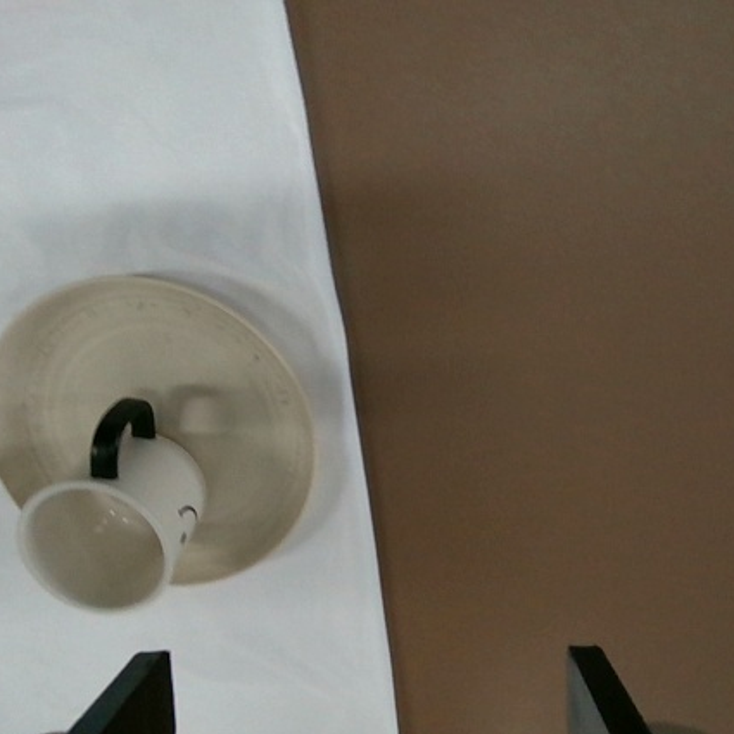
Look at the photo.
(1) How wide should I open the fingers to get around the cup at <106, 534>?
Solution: 7.8 cm
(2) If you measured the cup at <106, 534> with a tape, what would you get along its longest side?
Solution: 11.9 cm
